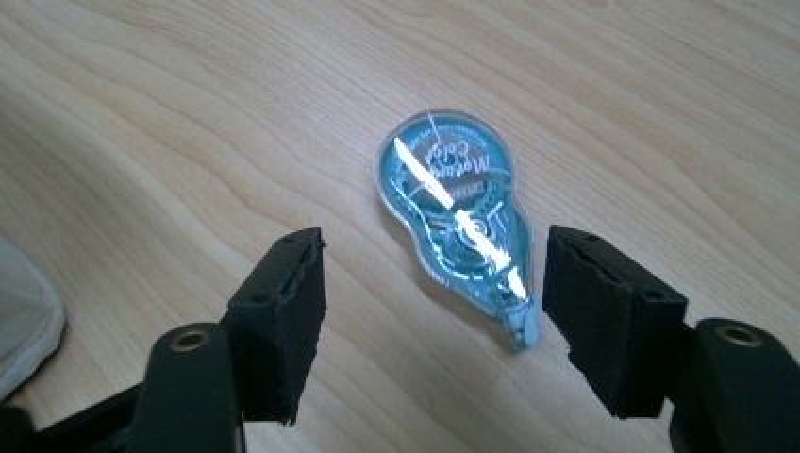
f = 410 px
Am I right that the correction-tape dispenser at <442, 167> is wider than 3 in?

no

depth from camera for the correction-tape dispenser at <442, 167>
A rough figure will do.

Somewhere near 15 cm.

